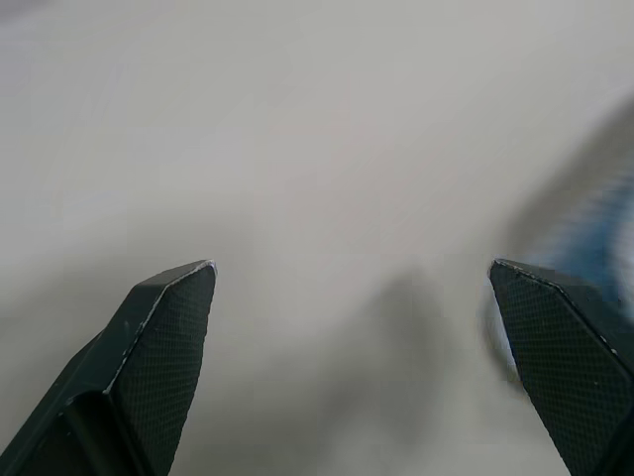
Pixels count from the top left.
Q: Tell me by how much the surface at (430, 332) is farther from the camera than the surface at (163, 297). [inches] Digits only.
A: 2
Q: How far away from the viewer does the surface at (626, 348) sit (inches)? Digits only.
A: 2
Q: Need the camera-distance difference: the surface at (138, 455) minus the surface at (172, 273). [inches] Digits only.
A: -1
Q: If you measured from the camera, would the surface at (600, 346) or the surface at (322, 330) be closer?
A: surface at (600, 346)
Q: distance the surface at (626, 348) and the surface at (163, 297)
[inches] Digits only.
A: 3
